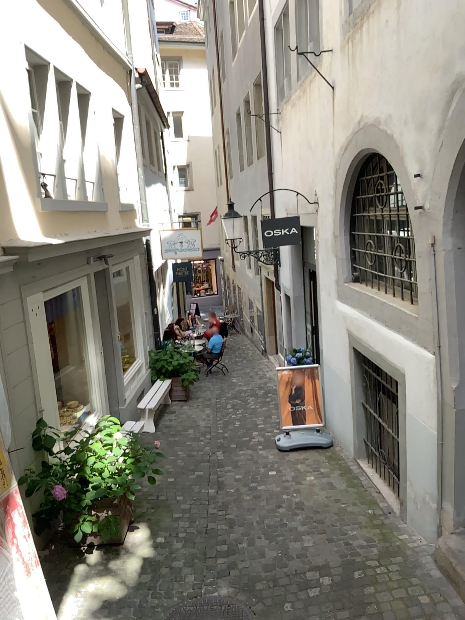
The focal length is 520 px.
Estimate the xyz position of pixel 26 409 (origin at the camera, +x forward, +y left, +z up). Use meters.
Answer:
(4.82, 1.92, -0.94)

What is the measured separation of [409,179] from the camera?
4031 mm

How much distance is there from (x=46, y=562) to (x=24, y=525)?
91.1 inches

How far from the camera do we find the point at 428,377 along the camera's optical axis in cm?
426

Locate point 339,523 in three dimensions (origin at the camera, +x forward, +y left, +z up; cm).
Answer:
(498, -101, -206)

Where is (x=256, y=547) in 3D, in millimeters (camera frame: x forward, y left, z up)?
(4750, -213, -2189)

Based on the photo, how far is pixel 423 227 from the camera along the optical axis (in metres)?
3.98

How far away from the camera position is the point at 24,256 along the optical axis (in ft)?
15.8

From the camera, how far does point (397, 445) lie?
16.0 ft

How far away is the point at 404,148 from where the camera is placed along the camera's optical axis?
4082mm

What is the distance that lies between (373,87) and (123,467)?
13.7 ft

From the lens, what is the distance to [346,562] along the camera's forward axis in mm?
4375

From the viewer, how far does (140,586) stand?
433 centimetres

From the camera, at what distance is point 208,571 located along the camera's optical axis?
450cm

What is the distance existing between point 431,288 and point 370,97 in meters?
1.87

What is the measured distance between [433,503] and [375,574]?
76 cm
